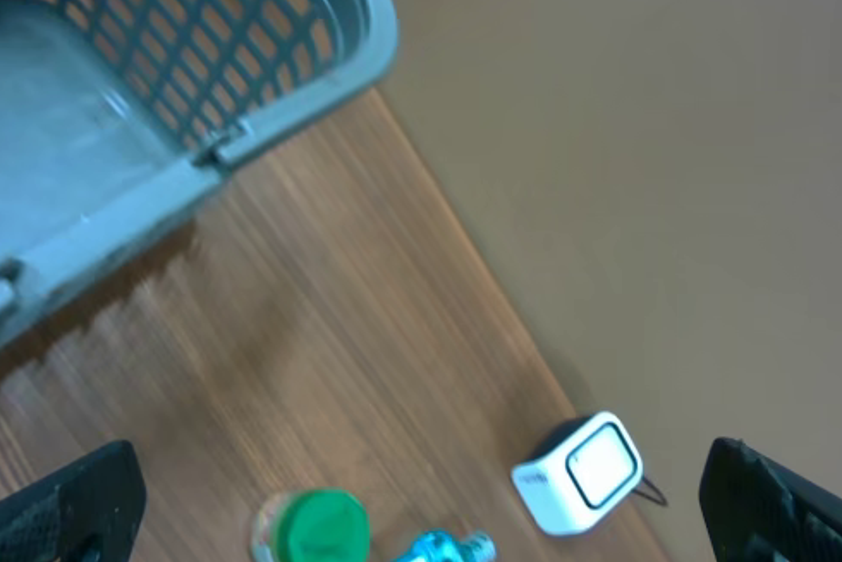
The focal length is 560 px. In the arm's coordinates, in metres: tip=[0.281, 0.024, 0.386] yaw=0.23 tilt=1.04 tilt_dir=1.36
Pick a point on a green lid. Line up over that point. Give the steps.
Green lid: at (323, 530)
Spot straight below the gripper: (86, 514)
Gap right in the picture ≈ 0.144 m
Gap up in the picture ≈ -0.007 m
Picture right, in the arm's axes = (cos(yaw), sin(yaw)) = (cos(0.23), sin(0.23)) = (0.974, 0.228)
Picture up, in the arm's axes = (-sin(yaw), cos(yaw)) = (-0.228, 0.974)
Move = gap right × picture right + gap up × picture up = 0.144 × (0.974, 0.228) + (-0.007) × (-0.228, 0.974) = (0.142, 0.026) m
New position = tip + move = (0.281, 0.024) + (0.142, 0.026) = (0.423, 0.050) m
Distance to move = √(0.142² + 0.026²) = 0.144 m
Already lined up (within 0.02 m)? 0.144 ≥ 0.02, so no
